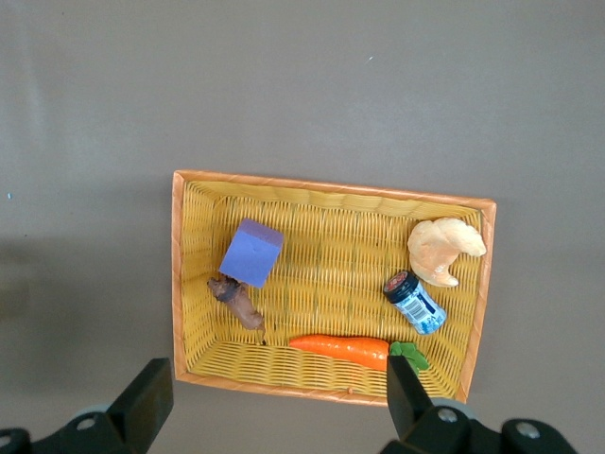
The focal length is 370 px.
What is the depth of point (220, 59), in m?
0.480
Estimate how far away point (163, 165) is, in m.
0.508
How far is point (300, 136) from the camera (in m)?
0.493
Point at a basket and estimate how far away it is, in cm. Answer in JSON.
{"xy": [345, 232], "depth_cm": 50.5}
